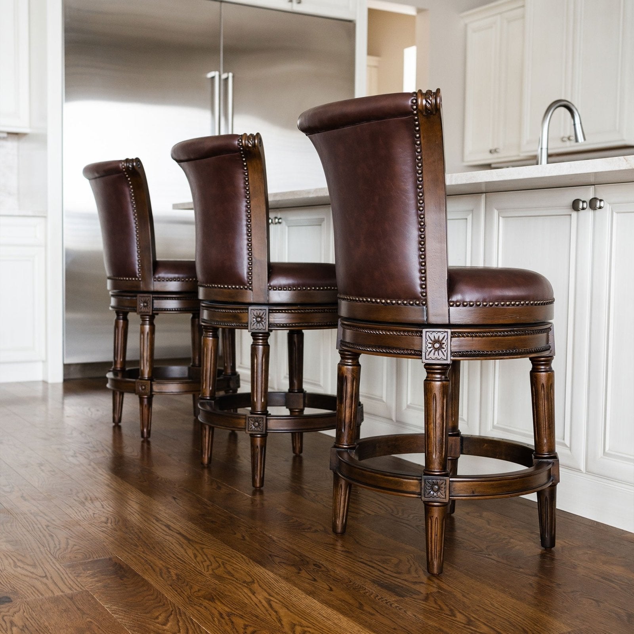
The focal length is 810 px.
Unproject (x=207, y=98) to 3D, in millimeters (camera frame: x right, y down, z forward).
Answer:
(-620, -1230, 4559)

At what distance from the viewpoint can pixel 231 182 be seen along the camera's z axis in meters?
2.24

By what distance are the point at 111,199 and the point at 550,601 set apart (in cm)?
206

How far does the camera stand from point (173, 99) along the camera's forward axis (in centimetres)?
447

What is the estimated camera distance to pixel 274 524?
1928 millimetres

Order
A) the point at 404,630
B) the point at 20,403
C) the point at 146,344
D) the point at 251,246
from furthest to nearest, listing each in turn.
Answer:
the point at 20,403
the point at 146,344
the point at 251,246
the point at 404,630

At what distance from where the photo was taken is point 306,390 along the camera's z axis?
3115 mm

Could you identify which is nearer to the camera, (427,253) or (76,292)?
(427,253)

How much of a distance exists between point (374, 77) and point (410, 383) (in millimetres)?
5580

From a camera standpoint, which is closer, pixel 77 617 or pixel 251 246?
pixel 77 617

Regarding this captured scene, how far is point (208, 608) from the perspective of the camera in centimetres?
144

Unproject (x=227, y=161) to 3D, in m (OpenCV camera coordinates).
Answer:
(-0.25, -0.43, 2.21)

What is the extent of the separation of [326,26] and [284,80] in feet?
1.44

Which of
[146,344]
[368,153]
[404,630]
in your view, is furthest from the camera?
[146,344]

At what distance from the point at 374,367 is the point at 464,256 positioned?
57cm

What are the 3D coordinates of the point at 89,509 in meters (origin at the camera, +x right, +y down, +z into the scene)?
(-0.57, 0.48, 2.03)

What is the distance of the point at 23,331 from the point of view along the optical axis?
13.9 ft

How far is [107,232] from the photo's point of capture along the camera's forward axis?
297 centimetres

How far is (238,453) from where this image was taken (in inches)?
106

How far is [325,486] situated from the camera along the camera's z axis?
7.49 feet

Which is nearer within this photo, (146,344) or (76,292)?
(146,344)

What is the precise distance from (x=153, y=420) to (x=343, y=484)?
1.57 m

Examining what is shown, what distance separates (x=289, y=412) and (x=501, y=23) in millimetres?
3511
